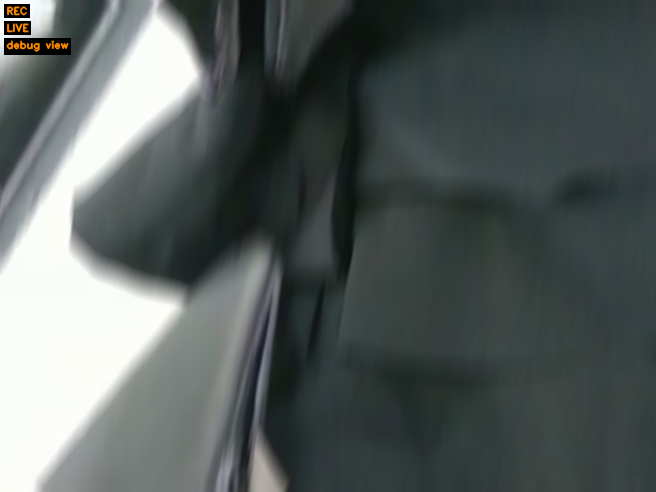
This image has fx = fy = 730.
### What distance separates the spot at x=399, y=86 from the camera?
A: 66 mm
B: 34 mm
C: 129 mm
C

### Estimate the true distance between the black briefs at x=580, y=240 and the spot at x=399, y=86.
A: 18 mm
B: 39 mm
B

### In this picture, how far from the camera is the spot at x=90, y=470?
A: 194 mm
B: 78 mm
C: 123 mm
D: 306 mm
C

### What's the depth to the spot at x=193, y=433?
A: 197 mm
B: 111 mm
B

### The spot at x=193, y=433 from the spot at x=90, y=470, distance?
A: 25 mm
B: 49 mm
A

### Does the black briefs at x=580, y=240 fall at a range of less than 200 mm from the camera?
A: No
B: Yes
B

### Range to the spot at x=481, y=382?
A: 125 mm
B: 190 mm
A

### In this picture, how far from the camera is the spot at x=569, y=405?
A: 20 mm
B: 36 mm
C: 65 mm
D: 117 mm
D

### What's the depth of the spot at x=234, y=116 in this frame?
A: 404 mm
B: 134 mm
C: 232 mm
B

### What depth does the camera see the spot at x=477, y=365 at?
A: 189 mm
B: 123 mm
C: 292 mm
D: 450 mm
B

